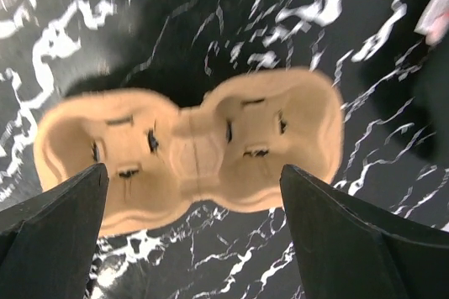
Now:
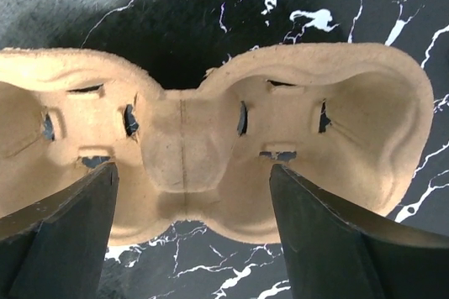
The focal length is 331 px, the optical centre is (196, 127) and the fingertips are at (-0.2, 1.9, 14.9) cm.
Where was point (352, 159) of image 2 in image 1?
[304, 146]
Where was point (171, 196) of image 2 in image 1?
[188, 185]
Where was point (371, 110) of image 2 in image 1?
[306, 111]
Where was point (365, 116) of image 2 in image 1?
[304, 116]
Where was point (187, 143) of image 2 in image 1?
[197, 142]
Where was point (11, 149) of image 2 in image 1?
[76, 165]
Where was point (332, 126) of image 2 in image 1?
[287, 128]
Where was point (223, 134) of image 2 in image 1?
[218, 134]
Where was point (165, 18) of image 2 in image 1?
[171, 68]
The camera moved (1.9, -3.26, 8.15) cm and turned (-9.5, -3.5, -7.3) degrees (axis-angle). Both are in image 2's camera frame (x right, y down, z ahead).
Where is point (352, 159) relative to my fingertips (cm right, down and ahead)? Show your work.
Match in image 1: (304, 146)
Lens distortion: small
Corrected for the turn = (304, 146) rotated by (9.5, 3.5, 7.3) degrees = (327, 106)
Shift in y = 106 - 159 = -53 px
Pixels from centre = 106 - 127 = -21 px
Depth = (focal length * move down - pixels from centre * move ahead) / shift = (331 * (-3.26) - (-21) * 8.15) / (-53) = (-1079.06 - (-171.15)) / (-53) = -907.91 / (-53) = 17.1 cm
Right of the camera = (x - centre x) * depth / focal length = (352 - 196) * 17.1 / 331 = 8.1 cm
Down from the camera = (y - centre y) * depth / focal length = (159 - 127) * 17.1 / 331 = 1.7 cm
From the fingertips = (right, down, depth) - fingertips = (8.1, 1.7, 17.1) - (-0.2, 1.9, 14.9) = (8.3, -0.2, 2.2) cm
If I closed now, would that point be between the fingertips? no
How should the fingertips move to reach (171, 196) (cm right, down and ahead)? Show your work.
Match in image 1: (188, 185)
Lens distortion: small
Corrected for the turn = (188, 185) rotated by (9.5, 3.5, 7.3) degrees = (204, 129)
Shift in y = 129 - 196 = -67 px
Pixels from centre = 129 - 127 = 2 px
Depth = (focal length * move down - pixels from centre * move ahead) / shift = (331 * (-3.26) - 2 * 8.15) / (-67) = (-1079.06 - 16.3) / (-67) = -1095.36 / (-67) = 16.3 cm
Right of the camera = (x - centre x) * depth / focal length = (171 - 196) * 16.3 / 331 = -1.2 cm
Down from the camera = (y - centre y) * depth / focal length = (196 - 127) * 16.3 / 331 = 3.4 cm
From the fingertips = (right, down, depth) - fingertips = (-1.2, 3.4, 16.3) - (-0.2, 1.9, 14.9) = (-1.0, 1.5, 1.4) cm
If I closed now, would that point be between the fingertips? no
